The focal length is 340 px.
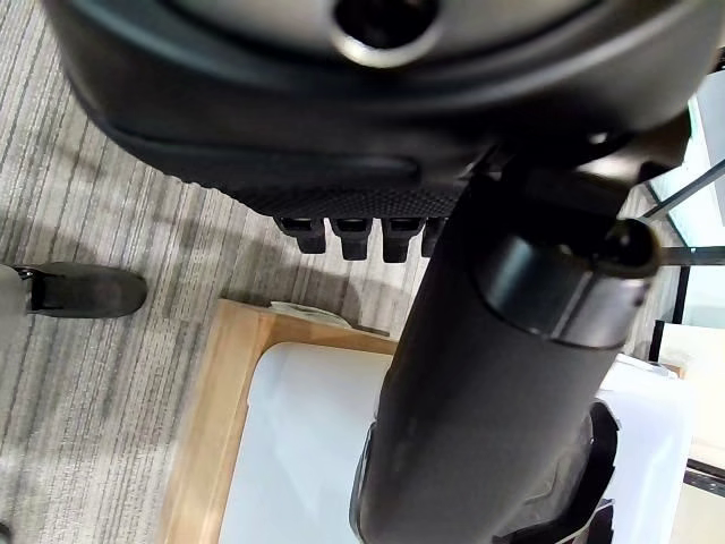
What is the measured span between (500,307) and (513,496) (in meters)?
0.054

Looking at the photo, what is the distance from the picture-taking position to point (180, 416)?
509 millimetres

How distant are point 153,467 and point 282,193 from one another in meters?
0.583

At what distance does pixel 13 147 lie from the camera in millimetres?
378

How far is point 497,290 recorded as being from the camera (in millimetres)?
68

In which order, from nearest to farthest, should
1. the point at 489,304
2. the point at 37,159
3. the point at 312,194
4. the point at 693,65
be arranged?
the point at 693,65 → the point at 489,304 → the point at 312,194 → the point at 37,159

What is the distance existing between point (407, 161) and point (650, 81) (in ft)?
0.116

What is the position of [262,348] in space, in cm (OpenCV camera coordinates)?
(-12.7, 6.6, 37.2)

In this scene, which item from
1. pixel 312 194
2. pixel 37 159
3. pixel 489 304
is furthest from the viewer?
pixel 37 159

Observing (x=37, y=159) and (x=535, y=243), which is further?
(x=37, y=159)

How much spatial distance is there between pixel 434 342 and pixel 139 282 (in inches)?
19.69

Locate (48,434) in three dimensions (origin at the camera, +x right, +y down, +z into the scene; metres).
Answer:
(-0.418, 0.185, 0.429)

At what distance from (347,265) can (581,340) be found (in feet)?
1.891

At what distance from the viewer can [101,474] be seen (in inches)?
18.34

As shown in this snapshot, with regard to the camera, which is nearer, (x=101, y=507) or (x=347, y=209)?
(x=347, y=209)

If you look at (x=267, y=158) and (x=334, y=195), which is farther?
(x=334, y=195)

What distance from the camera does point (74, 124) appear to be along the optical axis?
407mm

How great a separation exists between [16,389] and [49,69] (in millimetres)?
378

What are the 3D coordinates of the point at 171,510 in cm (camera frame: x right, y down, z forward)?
(-31.2, 33.5, 51.7)

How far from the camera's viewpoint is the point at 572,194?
0.208ft

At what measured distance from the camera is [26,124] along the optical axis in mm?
383

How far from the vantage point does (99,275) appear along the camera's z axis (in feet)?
1.402

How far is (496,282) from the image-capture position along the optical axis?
67mm
